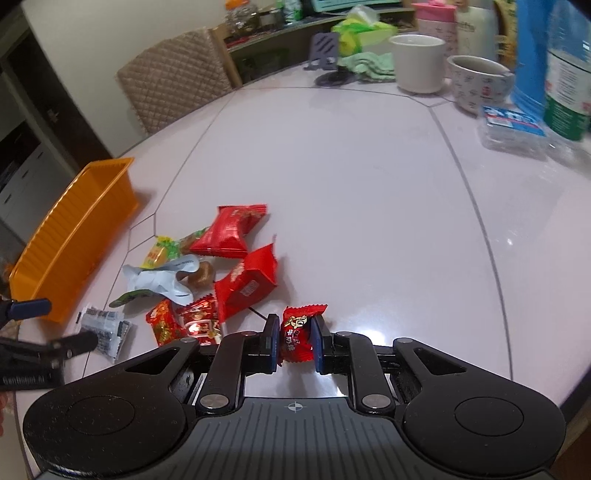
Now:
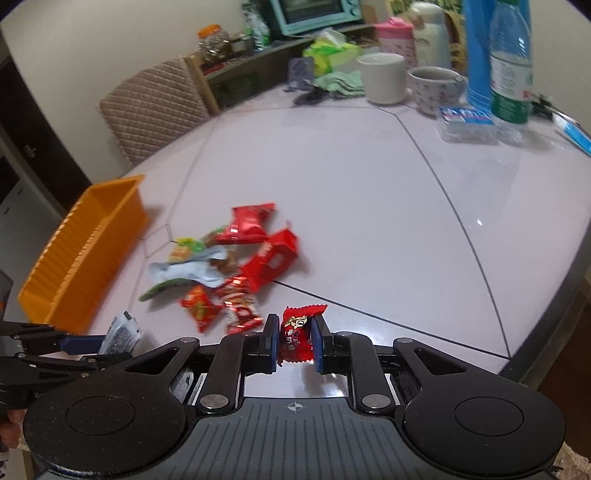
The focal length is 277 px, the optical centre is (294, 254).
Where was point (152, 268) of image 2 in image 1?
[126, 270]
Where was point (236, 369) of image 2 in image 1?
on the gripper
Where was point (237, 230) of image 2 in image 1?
[213, 239]
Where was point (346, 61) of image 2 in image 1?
[378, 41]
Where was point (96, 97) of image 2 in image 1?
[115, 66]
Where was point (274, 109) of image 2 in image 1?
[292, 88]
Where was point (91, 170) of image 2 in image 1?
[108, 138]
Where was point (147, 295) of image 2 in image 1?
[117, 302]
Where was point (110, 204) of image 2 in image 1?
[105, 184]
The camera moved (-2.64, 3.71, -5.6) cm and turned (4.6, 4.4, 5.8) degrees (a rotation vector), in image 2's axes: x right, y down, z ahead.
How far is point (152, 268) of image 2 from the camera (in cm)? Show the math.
Same point in image 1: (126, 270)
Lens distortion: too large to triangulate
Estimated depth ≈ 28.7 cm
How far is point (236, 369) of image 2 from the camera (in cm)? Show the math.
Same point in image 1: it moves with the camera, so can't triangulate
Estimated depth ≈ 7.1 cm
